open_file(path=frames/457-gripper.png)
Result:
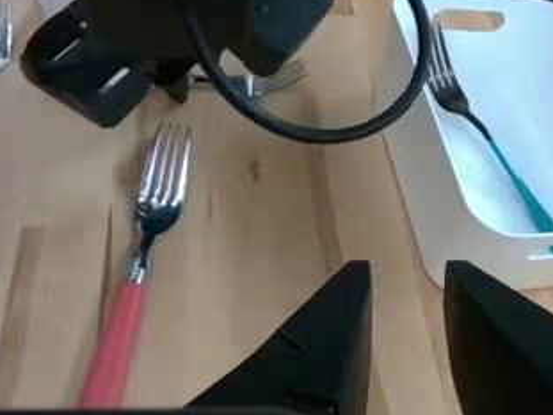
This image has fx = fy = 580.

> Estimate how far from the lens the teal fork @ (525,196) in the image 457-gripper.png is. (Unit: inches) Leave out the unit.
14.6
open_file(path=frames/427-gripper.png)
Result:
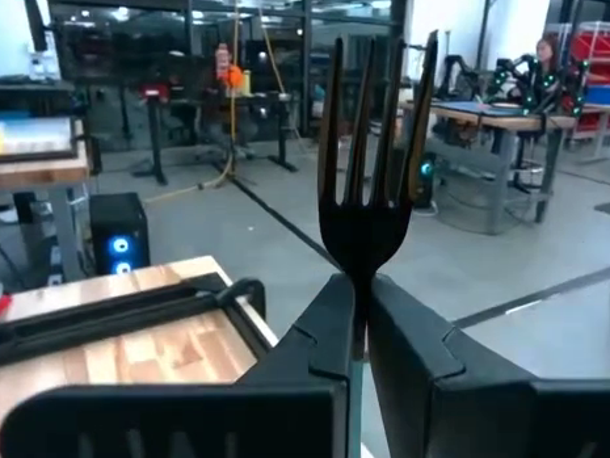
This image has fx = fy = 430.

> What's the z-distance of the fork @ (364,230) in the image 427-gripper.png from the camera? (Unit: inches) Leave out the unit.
4.0
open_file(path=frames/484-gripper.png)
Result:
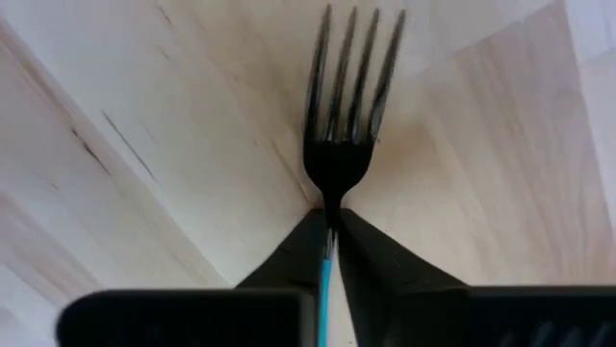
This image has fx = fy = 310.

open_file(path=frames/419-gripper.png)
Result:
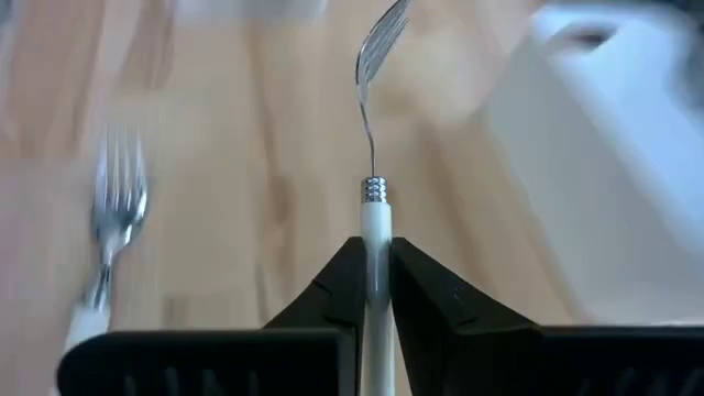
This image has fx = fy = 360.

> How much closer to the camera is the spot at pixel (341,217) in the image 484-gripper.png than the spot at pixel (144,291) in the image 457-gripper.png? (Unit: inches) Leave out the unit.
9.0
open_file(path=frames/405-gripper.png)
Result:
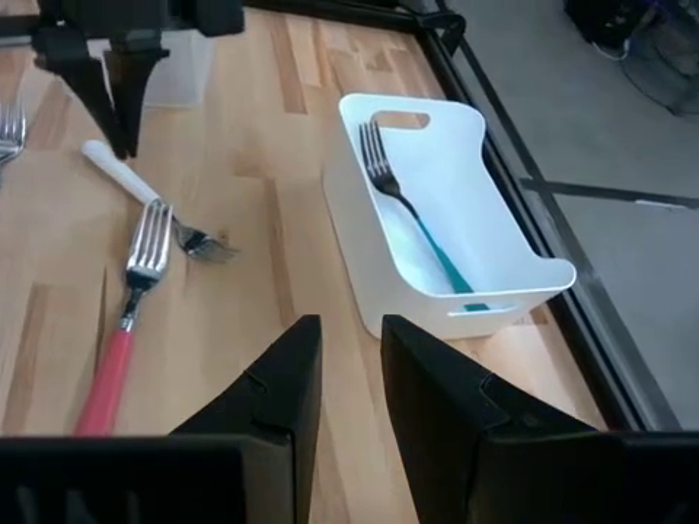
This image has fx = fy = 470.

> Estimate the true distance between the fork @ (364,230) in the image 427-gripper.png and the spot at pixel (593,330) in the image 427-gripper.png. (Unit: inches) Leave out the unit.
94.7
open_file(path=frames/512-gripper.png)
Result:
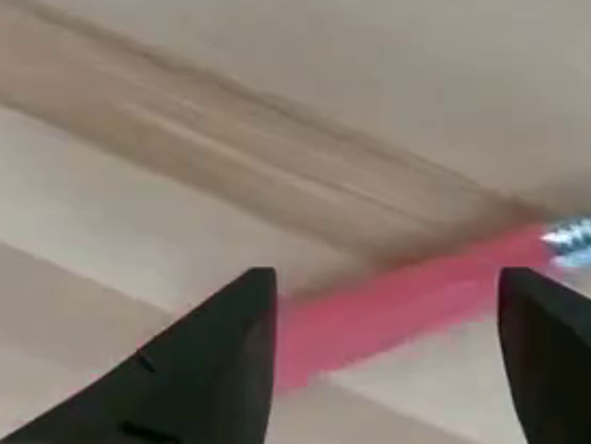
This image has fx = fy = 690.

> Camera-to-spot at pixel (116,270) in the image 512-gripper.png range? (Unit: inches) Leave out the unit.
6.1
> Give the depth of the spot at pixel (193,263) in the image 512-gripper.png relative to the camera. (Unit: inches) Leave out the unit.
6.0
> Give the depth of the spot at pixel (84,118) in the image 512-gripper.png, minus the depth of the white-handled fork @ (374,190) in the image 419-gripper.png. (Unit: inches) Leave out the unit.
1.4
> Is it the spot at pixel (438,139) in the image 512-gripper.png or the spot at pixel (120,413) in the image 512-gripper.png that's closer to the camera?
spot at pixel (120,413) in the image 512-gripper.png
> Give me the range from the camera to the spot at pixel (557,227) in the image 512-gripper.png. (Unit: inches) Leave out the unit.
5.3
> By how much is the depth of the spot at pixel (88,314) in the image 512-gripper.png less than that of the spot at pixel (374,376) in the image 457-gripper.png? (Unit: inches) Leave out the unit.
5.7
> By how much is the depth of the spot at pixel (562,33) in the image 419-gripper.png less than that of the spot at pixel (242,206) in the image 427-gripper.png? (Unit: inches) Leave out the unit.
129.8
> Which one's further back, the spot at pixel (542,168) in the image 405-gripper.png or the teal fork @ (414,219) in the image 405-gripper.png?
spot at pixel (542,168) in the image 405-gripper.png
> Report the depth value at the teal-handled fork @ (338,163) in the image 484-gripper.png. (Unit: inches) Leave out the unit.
3.3
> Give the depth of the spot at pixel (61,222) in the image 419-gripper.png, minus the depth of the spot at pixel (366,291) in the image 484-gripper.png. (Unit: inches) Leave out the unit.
3.8
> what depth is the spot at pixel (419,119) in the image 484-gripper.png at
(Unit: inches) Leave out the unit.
3.0
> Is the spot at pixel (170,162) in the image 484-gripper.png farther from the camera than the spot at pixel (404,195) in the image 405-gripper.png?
No.
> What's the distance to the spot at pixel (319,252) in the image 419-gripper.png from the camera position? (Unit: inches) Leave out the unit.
7.7
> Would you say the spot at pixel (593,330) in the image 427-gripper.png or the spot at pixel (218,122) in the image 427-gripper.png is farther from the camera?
spot at pixel (218,122) in the image 427-gripper.png
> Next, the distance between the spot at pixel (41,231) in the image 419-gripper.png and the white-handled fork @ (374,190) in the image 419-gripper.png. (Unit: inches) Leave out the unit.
6.5
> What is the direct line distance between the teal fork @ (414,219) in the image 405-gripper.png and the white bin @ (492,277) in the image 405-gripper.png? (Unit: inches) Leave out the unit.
3.2
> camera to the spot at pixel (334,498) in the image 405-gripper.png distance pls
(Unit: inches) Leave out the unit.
11.0
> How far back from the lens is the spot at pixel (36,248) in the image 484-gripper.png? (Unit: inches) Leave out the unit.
3.6
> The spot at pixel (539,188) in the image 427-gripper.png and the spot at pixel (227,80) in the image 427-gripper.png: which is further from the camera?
spot at pixel (227,80) in the image 427-gripper.png
